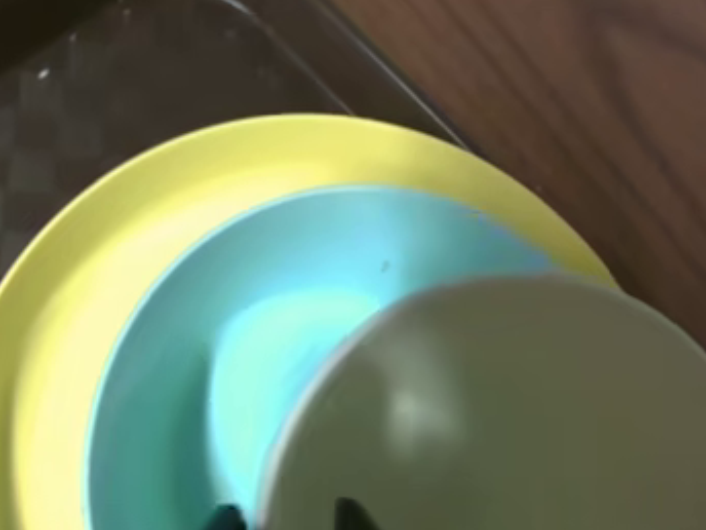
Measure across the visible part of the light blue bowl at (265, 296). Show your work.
Actual size ≈ 9.6 cm
Edge pixels: (86, 501), (441, 199)
Apparent size = √((441 - 86)² + (501 - 199)²) = 466 px
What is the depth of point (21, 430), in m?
0.16
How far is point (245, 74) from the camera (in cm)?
20.5
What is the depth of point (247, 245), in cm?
14.5
